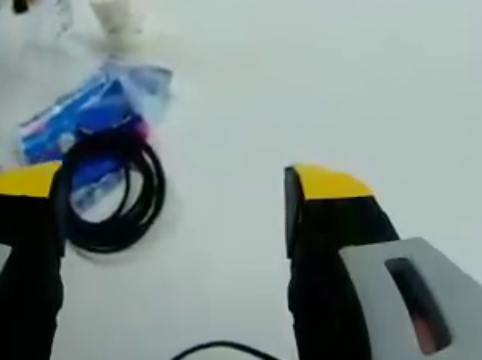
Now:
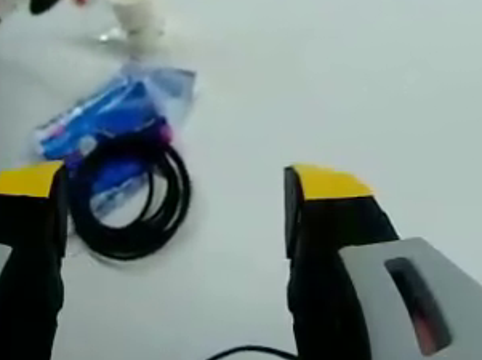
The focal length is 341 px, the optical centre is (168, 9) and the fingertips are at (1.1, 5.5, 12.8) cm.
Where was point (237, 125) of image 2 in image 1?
[214, 122]
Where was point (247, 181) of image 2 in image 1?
[223, 177]
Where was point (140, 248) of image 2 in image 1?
[116, 242]
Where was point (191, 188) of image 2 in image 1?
[165, 184]
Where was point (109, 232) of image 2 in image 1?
[88, 227]
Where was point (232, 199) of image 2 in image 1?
[208, 195]
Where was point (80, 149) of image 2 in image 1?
[60, 146]
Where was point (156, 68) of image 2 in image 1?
[133, 65]
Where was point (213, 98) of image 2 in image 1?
[192, 95]
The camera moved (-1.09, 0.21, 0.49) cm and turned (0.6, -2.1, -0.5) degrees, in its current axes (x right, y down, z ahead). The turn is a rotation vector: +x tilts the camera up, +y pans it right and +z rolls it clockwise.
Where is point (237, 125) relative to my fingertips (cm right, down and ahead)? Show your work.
Same point in image 1: (214, 122)
Lens distortion: too large to triangulate
Depth ≈ 30.0 cm
Right of the camera ≈ 6.4 cm
Down from the camera ≈ 10.9 cm
Offset = (right, down, depth) - fingertips = (6.4, 10.9, 30.0) - (1.1, 5.5, 12.8) = (5.3, 5.4, 17.2) cm
Between the fingers? no
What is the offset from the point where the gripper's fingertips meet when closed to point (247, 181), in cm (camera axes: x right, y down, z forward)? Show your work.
Same point in image 1: (223, 177)
Lens distortion: too large to triangulate
Depth ≈ 24.7 cm
Right of the camera ≈ 6.4 cm
Down from the camera ≈ 14.1 cm
Offset = (right, down, depth) - fingertips = (6.4, 14.1, 24.7) - (1.1, 5.5, 12.8) = (5.3, 8.6, 11.9) cm
Between the fingers? no
